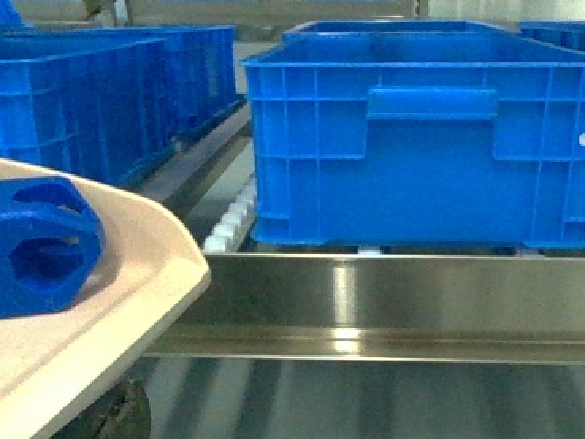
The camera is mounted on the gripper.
- Please tell me the depth of the spot at (160,278) as seen from the camera.
A. 11.5 inches B. 23.8 inches C. 16.6 inches
- A.
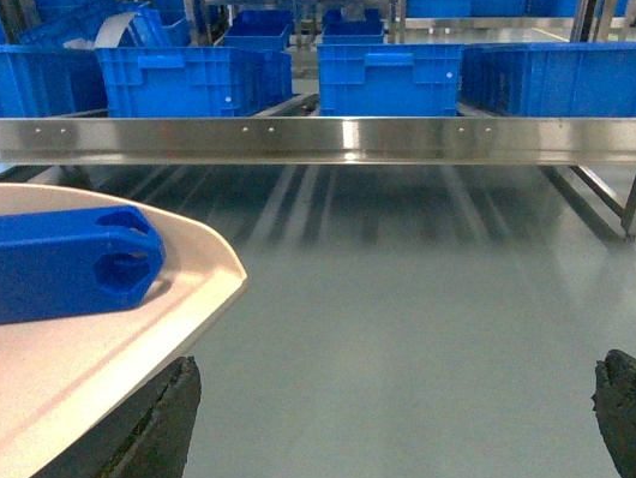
- Please tell me the depth of the spot at (10,78) as seen from the camera.
A. 43.4 inches B. 84.8 inches C. 165.4 inches
- A.
